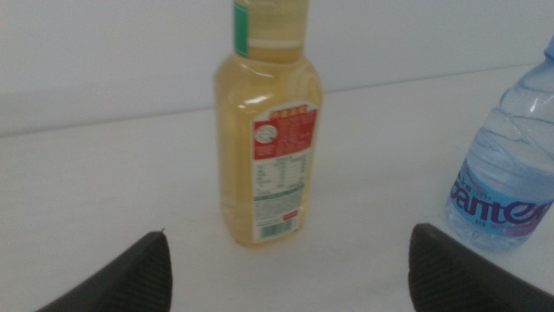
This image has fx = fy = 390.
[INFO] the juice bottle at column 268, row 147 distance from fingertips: 11.9cm
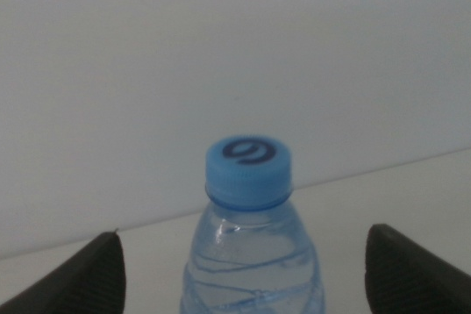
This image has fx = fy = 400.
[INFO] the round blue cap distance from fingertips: 27.2cm
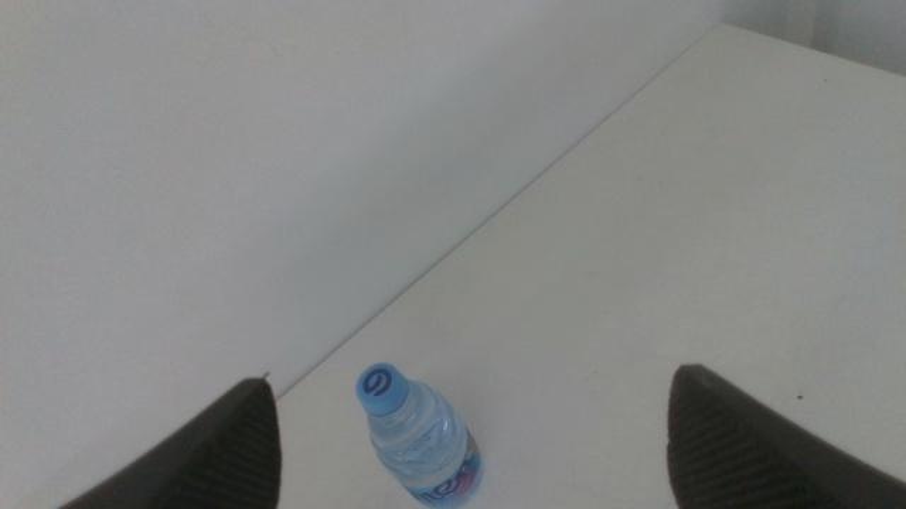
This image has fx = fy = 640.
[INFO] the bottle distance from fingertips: 33.3cm
